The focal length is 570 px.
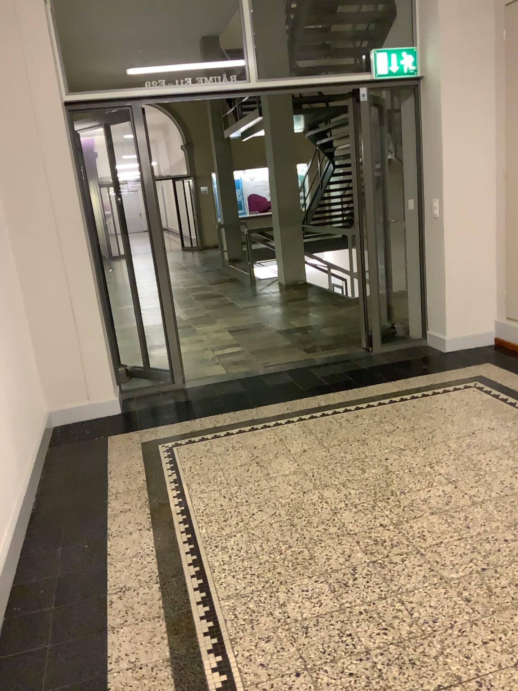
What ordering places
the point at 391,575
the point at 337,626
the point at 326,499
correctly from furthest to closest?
1. the point at 326,499
2. the point at 391,575
3. the point at 337,626

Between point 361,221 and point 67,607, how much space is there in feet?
11.9

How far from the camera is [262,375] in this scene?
4551 millimetres

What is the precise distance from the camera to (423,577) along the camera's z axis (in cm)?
208

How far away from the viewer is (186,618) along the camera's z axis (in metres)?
2.02

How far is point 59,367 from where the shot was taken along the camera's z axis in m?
3.97

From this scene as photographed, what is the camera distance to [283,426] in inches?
142

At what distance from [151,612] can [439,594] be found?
1025mm

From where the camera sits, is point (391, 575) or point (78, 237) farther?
point (78, 237)

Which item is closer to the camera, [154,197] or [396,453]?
[396,453]

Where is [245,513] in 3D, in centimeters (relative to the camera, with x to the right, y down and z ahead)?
(-6, 81, 265)

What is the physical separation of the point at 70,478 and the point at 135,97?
2.58 metres

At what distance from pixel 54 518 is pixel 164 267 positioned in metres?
2.15

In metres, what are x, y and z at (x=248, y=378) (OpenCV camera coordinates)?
(-0.08, 0.32, 4.52)

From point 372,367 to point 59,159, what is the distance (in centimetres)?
268

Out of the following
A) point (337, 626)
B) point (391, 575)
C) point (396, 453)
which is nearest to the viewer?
point (337, 626)

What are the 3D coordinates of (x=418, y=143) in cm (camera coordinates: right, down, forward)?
(127, -154, 452)

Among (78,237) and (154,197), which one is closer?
(78,237)

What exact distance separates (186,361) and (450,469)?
2723mm

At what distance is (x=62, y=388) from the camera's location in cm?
401

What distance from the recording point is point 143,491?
9.69ft

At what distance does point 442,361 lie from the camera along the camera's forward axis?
14.5ft

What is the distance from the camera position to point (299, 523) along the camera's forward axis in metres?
2.52
